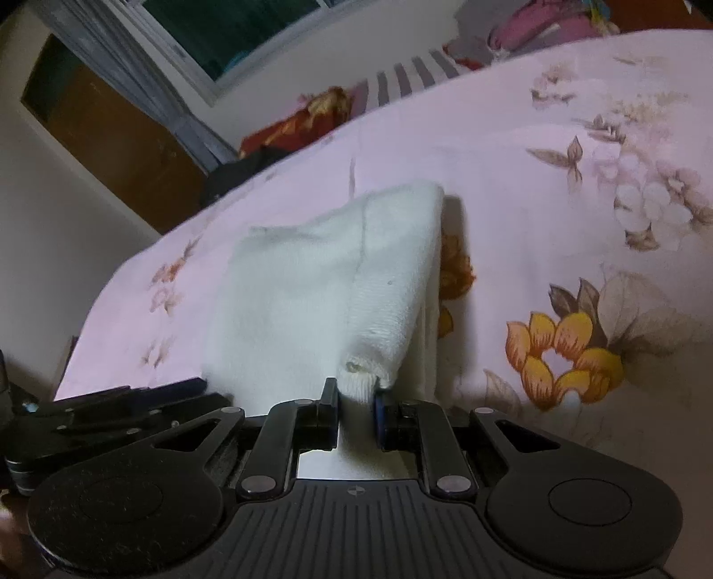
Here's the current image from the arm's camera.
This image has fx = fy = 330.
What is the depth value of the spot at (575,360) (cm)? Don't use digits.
Fourteen centimetres
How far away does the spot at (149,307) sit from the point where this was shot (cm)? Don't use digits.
Forty-six centimetres
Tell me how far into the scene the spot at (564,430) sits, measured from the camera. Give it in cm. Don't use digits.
Thirteen centimetres
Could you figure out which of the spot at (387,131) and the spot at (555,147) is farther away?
The spot at (387,131)
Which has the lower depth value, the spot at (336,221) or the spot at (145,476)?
The spot at (145,476)
